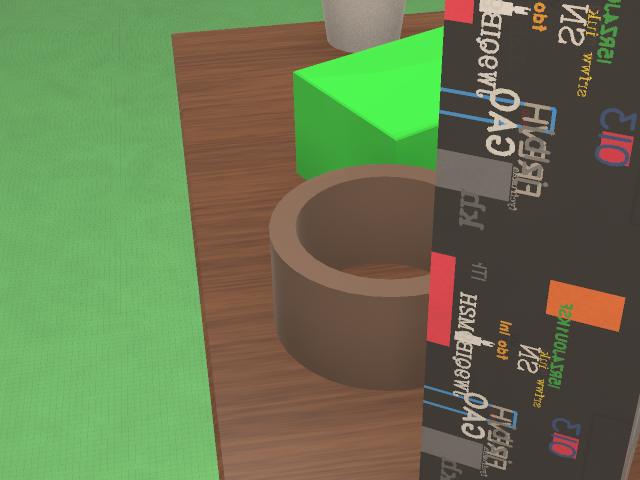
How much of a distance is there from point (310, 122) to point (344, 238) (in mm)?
79

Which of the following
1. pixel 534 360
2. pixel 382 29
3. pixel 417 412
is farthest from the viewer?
pixel 382 29

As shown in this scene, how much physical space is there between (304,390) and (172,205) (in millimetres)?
1304

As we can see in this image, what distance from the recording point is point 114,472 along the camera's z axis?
1.202 meters

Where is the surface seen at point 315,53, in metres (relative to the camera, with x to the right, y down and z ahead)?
(-0.003, -0.125, 0.672)

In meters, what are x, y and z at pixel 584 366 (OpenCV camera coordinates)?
(0.067, 0.032, 0.256)

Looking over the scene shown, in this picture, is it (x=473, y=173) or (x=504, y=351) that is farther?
(x=504, y=351)

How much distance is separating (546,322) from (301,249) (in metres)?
0.165

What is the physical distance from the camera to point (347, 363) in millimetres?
401

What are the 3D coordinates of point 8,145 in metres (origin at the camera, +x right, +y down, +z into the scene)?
(-0.576, -0.175, 1.862)

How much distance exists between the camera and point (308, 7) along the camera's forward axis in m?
2.382

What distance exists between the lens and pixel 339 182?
44.6 centimetres

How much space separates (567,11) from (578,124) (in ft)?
0.085

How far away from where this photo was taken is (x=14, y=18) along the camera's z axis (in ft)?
7.744

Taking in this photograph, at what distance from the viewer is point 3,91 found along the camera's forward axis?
80.56 inches

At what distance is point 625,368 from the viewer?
0.251m

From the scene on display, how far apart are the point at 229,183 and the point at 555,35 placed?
13.44 inches

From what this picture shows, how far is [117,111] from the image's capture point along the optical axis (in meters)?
1.965

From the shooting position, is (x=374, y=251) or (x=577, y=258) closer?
(x=577, y=258)

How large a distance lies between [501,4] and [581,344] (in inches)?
3.53

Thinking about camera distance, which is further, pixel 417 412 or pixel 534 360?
pixel 417 412

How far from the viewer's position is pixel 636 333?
0.244m

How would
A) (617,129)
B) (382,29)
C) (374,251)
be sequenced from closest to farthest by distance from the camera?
(617,129)
(374,251)
(382,29)
